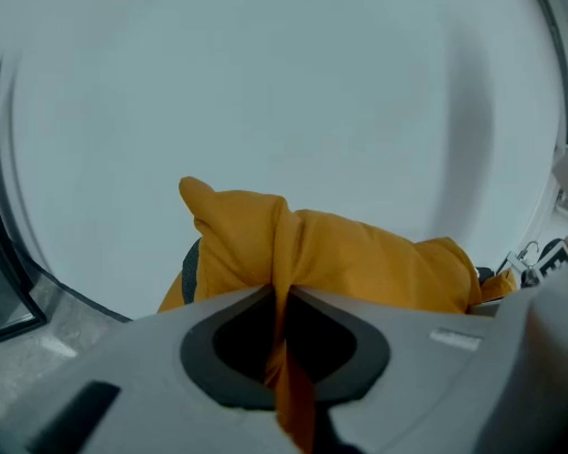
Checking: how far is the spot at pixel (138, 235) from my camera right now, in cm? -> 25.0 cm.
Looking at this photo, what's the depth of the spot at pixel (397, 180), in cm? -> 25.9 cm.
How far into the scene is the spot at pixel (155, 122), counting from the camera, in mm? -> 162 mm.
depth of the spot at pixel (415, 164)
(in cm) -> 24.7 cm.
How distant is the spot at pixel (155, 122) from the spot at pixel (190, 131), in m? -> 0.054 m.
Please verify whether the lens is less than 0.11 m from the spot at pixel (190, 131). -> No.
